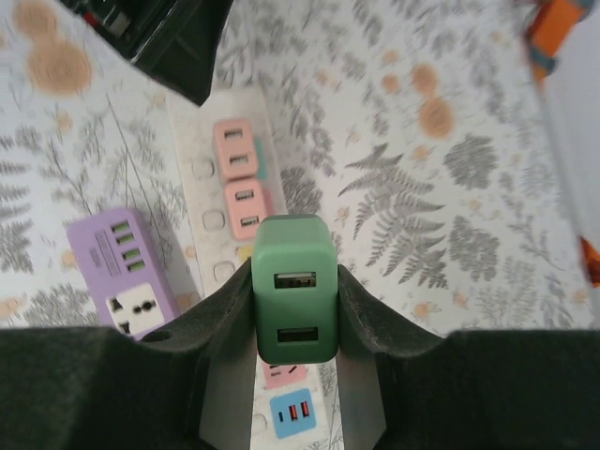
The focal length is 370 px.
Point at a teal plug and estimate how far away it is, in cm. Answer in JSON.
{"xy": [294, 255], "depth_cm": 10.7}
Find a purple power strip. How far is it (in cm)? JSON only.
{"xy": [111, 244], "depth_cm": 27.3}
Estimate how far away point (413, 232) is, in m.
0.364
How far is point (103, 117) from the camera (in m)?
0.303
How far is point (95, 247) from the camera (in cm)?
27.1
